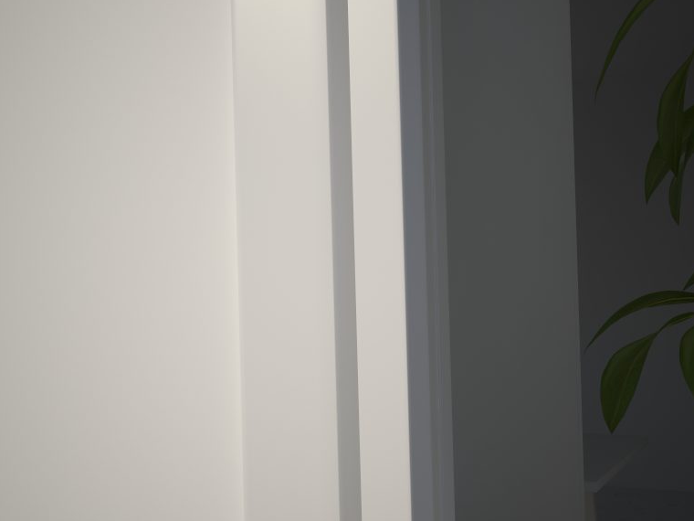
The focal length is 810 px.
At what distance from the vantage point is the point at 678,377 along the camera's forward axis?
488 centimetres

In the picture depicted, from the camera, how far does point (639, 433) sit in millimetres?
4960

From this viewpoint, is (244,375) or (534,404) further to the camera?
(534,404)

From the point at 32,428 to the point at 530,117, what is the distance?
58 centimetres

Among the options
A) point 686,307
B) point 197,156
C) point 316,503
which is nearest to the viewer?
point 316,503

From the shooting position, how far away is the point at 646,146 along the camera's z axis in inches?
200

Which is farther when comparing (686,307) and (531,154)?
(686,307)

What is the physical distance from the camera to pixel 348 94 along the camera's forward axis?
0.29 meters

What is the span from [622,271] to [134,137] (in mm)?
5071

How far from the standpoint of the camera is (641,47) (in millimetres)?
4738

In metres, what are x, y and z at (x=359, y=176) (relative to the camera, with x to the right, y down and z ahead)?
(0.00, -0.03, 0.28)

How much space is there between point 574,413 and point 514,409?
234 millimetres

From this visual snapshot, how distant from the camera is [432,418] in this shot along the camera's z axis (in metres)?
0.27

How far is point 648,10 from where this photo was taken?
4181 mm

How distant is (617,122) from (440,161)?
17.1ft

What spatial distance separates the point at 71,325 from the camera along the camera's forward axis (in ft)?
1.15

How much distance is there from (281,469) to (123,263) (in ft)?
0.37

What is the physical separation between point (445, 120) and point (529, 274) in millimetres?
233

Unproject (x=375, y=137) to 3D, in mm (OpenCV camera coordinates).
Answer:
(10, -41, 278)

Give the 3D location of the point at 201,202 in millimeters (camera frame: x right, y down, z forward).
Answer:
(-57, -23, 319)

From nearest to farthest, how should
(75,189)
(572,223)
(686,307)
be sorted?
(75,189) < (572,223) < (686,307)

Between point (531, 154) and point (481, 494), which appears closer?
point (481, 494)

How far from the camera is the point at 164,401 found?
0.32 meters
